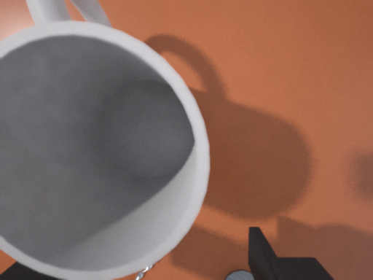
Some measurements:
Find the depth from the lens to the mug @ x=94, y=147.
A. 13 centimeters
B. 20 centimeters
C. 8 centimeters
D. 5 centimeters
A
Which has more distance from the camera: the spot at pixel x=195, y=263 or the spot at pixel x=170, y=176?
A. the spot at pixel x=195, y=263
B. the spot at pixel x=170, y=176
A
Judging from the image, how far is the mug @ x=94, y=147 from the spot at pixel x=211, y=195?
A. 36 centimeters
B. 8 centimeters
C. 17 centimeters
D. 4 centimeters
B
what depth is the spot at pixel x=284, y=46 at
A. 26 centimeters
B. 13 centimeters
B
